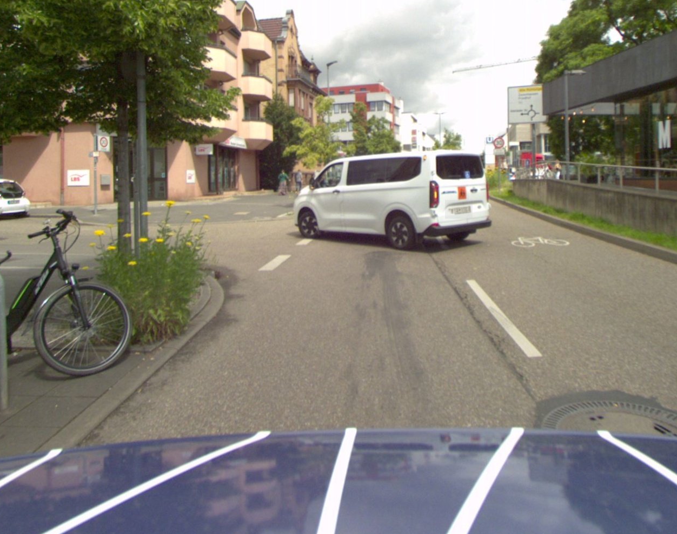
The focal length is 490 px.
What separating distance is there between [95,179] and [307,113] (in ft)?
68.2

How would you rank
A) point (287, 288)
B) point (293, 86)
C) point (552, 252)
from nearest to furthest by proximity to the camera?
1. point (287, 288)
2. point (552, 252)
3. point (293, 86)

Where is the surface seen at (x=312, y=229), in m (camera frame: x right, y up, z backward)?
(-0.63, 0.95, -12.09)

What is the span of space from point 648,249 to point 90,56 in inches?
351

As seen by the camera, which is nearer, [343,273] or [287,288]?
[287,288]

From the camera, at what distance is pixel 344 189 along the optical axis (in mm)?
10870

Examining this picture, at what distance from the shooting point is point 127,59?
11.8ft

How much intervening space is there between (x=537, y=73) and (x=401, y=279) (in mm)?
37774

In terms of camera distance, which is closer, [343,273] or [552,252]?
[343,273]

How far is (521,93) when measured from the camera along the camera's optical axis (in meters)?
21.8

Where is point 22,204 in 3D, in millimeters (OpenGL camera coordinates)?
(-11265, 2279, -17776)

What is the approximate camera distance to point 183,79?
5.55 m

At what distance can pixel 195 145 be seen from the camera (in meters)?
6.44

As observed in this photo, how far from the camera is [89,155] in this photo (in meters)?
20.6

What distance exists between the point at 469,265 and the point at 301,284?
305cm

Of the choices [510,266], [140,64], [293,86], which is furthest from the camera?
[293,86]

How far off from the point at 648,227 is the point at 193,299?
9150 mm

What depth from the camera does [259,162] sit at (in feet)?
111

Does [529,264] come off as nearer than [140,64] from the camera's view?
No

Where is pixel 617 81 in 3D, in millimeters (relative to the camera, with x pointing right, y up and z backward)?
(9425, 6204, -15504)

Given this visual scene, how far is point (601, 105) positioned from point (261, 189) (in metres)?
23.0

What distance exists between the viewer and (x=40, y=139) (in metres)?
5.33

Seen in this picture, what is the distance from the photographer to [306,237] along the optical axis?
1214cm
